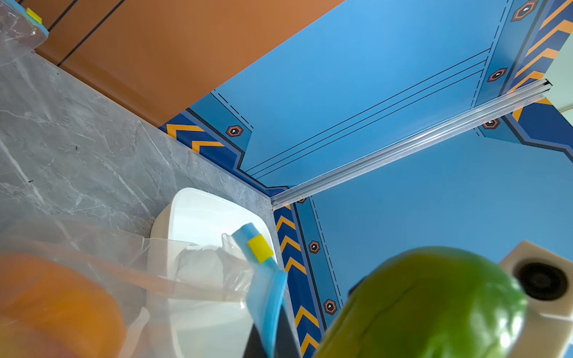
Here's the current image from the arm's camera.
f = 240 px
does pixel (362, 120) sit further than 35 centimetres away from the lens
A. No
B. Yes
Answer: B. Yes
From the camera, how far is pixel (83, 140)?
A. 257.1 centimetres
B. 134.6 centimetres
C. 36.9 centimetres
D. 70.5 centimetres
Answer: C. 36.9 centimetres
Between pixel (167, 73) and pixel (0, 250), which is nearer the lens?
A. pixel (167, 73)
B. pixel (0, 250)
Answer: B. pixel (0, 250)
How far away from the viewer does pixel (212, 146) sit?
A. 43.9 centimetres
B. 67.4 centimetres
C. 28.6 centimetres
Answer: B. 67.4 centimetres
